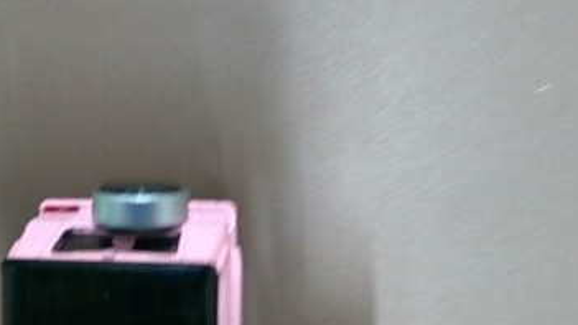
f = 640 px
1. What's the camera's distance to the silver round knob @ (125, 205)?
roughly 4.8 in
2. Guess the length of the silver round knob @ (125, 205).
roughly 0.7 in
